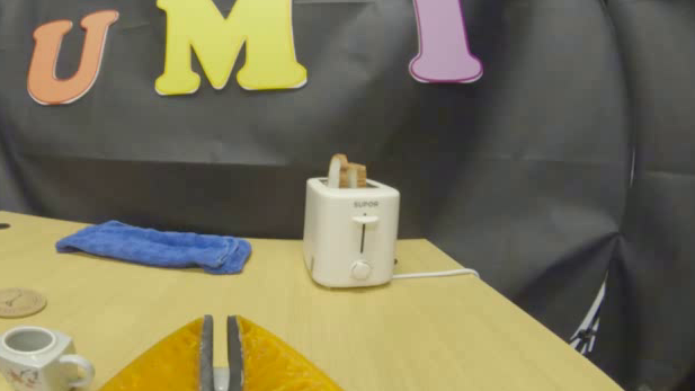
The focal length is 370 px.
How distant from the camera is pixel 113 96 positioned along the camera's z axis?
661 mm

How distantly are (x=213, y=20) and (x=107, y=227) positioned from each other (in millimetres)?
553

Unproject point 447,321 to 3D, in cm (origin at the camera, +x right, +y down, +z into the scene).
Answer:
(13.4, 17.3, 40.9)

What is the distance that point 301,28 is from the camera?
635 millimetres

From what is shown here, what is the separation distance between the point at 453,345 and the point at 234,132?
1.899 feet

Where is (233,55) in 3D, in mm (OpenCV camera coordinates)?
(-220, -326, 656)

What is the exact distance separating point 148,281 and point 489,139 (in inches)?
25.46

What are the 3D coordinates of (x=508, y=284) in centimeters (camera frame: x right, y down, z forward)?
(36.0, 21.4, 69.6)

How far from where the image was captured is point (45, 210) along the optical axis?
0.682m

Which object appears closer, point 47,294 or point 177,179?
point 47,294

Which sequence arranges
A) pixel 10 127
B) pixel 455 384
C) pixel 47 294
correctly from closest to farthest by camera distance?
pixel 455 384 → pixel 47 294 → pixel 10 127

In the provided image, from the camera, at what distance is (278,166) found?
0.683 m

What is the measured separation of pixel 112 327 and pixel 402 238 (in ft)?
1.866

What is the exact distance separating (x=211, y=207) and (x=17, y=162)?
1.965ft

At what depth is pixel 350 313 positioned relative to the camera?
1.410 ft

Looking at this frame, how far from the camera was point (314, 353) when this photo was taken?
0.334 m

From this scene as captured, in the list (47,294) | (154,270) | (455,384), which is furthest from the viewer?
(154,270)

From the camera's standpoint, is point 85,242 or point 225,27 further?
point 225,27

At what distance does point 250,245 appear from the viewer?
2.231 feet

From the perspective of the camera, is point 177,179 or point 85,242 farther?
point 177,179

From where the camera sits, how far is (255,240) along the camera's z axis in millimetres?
714

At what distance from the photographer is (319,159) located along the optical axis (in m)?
0.679

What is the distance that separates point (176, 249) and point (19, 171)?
607 millimetres
